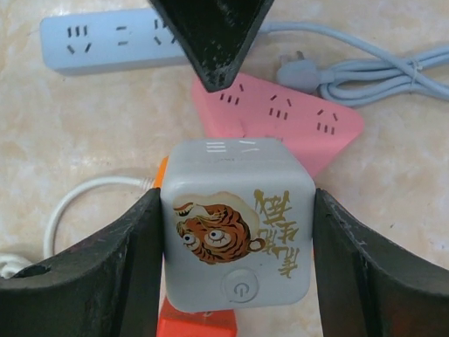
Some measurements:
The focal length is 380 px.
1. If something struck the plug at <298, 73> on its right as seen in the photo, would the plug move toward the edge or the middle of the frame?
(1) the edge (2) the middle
2
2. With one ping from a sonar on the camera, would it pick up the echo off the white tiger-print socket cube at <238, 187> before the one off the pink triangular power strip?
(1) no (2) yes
2
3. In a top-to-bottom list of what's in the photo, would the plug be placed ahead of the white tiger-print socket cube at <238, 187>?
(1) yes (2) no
1
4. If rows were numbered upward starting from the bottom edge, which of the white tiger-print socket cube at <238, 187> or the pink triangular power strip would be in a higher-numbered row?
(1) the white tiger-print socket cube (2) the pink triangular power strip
2
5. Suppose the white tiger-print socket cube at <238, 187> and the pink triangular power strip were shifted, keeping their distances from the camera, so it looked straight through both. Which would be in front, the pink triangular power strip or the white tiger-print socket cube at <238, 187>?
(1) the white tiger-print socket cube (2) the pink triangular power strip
1
